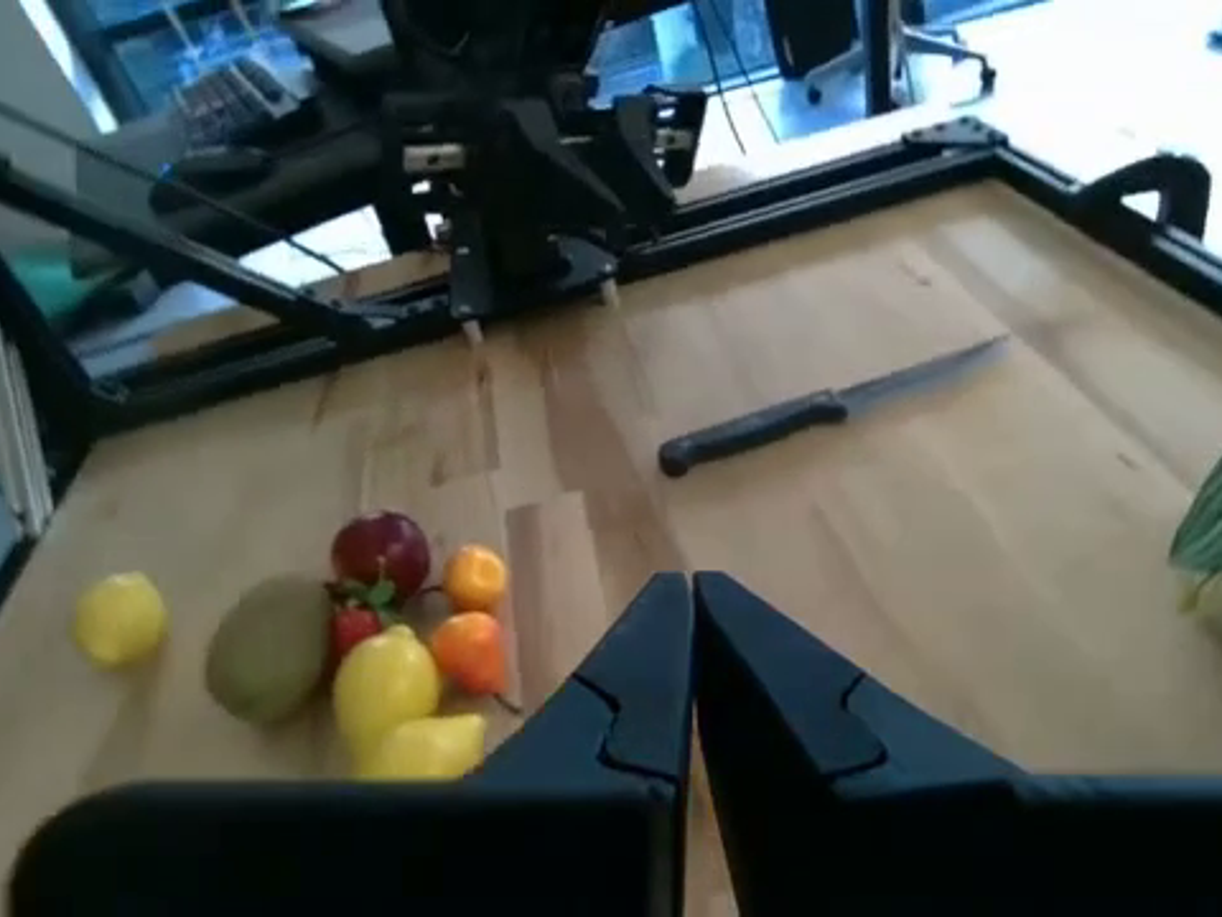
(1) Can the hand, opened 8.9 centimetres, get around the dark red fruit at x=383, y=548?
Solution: yes
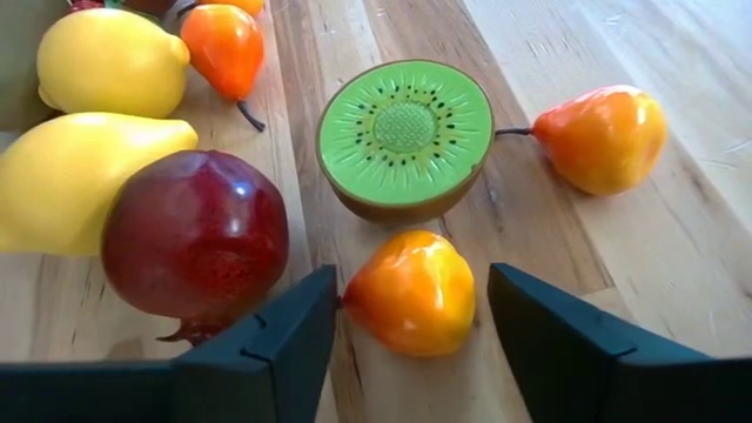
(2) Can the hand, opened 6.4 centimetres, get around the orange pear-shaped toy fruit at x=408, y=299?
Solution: yes
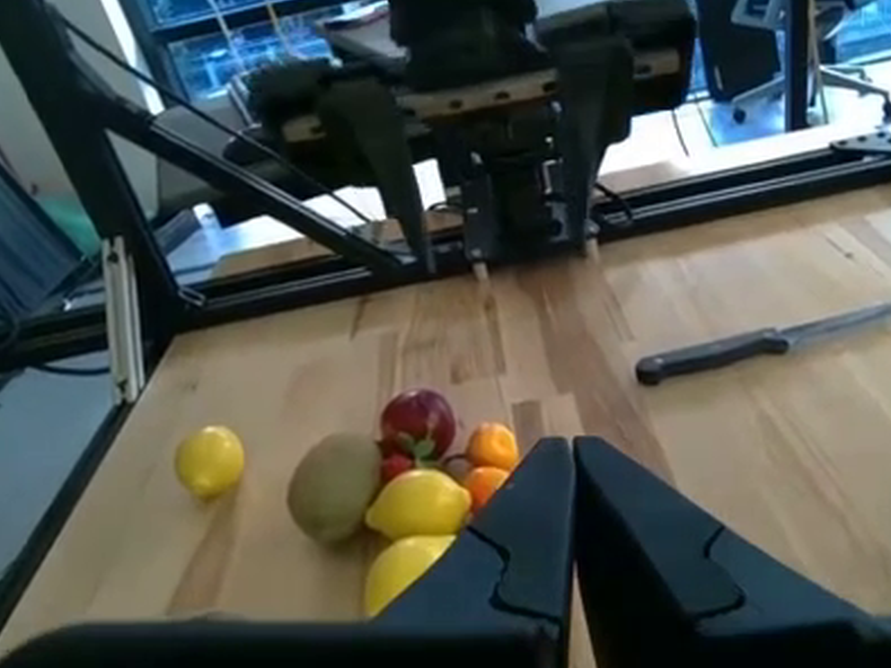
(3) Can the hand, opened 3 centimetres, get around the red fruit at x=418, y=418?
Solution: no
